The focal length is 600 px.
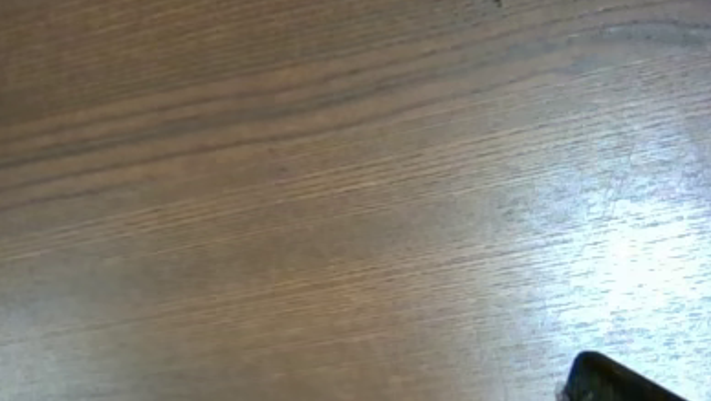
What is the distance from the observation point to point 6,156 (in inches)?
9.27

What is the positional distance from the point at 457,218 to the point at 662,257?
0.091 m

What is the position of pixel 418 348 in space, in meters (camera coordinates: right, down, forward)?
(0.029, 0.070, 0.291)

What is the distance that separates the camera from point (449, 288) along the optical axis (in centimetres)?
27.8

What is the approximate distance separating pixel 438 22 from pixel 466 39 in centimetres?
1.2

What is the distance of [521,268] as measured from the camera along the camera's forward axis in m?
0.275

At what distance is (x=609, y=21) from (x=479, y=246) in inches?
4.03

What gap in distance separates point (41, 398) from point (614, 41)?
1.021 feet

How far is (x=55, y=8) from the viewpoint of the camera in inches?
8.34

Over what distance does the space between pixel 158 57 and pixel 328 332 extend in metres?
0.147

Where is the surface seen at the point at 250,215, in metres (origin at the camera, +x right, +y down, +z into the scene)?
(-0.046, 0.006, 0.255)

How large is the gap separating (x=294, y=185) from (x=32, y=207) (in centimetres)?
11.7

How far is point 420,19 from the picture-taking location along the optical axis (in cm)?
22.6

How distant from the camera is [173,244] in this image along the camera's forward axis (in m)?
0.259

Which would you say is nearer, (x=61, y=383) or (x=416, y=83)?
(x=416, y=83)

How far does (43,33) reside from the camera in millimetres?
215

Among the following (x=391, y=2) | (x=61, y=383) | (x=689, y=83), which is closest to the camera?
(x=391, y=2)

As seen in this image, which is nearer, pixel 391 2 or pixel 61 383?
pixel 391 2

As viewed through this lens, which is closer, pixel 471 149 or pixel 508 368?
pixel 471 149

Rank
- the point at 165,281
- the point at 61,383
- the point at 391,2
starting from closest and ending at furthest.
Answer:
the point at 391,2 < the point at 165,281 < the point at 61,383

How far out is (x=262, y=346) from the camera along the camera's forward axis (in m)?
0.286

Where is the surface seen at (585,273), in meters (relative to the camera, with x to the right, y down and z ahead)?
(0.099, 0.032, 0.279)

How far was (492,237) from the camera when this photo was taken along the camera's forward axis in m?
0.268
